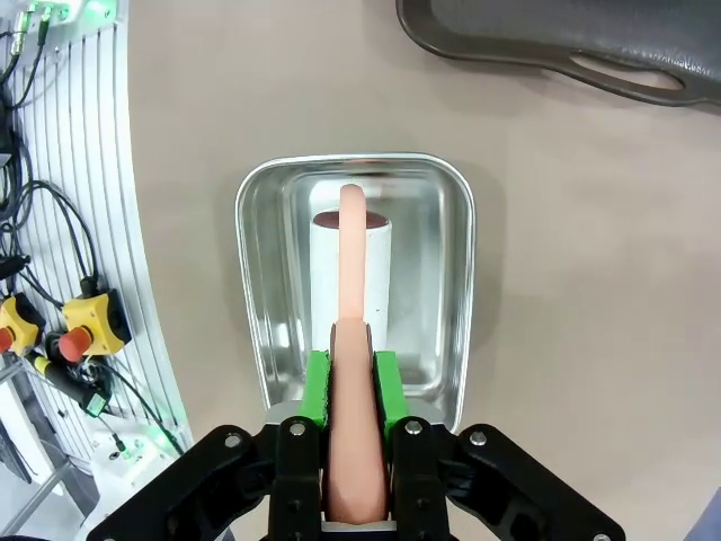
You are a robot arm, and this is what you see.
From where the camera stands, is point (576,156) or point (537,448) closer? point (576,156)
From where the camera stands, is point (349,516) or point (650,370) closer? point (349,516)
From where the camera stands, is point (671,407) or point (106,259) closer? point (671,407)
